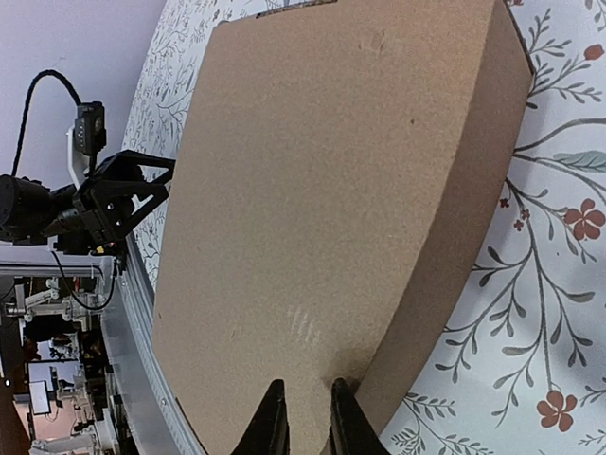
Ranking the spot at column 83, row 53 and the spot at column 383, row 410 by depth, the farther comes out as the spot at column 83, row 53.
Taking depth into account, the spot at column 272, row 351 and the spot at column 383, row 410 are 2.3 in apart.
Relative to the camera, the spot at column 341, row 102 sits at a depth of 3.9 in.
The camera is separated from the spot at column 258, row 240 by 5.0 in.
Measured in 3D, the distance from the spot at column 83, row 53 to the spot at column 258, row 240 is 30.3 in.
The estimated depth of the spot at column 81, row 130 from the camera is 10.5 in.
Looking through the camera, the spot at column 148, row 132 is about 19.7 in away.
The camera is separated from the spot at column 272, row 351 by 4.7 in.
